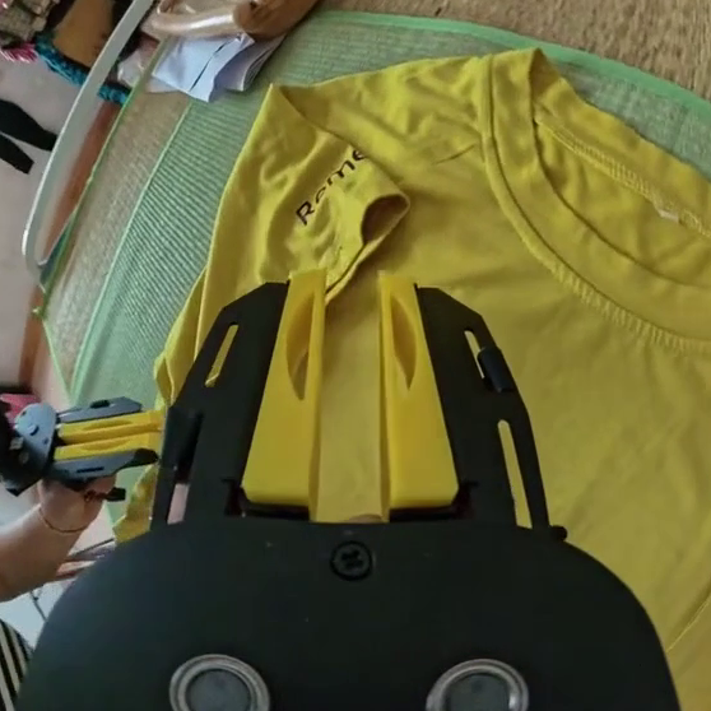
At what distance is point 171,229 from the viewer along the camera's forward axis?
39.2cm

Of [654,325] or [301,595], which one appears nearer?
[301,595]

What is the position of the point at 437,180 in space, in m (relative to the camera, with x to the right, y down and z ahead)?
(0.056, -0.116, 0.217)

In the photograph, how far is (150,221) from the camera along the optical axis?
1.384 ft

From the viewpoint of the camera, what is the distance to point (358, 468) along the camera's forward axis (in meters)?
0.257

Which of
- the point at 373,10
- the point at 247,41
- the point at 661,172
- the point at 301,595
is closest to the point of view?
the point at 301,595

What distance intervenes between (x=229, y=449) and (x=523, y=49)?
295 millimetres

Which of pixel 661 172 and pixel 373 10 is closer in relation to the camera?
pixel 661 172

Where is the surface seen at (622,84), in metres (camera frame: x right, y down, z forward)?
(0.177, -0.164, 0.145)

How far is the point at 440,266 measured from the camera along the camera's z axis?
0.219 m

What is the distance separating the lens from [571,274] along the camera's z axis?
0.591 feet

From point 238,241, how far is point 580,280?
0.905 ft

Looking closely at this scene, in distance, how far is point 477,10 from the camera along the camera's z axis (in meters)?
0.187

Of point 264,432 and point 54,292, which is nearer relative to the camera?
point 264,432

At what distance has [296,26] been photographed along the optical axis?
28.5cm

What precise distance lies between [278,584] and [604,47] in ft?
1.035

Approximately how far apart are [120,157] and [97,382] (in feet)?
1.346

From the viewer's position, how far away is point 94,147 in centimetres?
180.1

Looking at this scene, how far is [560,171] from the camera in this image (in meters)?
0.177

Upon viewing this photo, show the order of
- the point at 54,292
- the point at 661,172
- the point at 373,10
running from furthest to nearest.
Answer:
1. the point at 54,292
2. the point at 373,10
3. the point at 661,172

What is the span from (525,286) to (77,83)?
249.1cm

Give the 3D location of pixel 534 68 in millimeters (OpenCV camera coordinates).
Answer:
(123, -185, 168)

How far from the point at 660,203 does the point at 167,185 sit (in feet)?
1.722
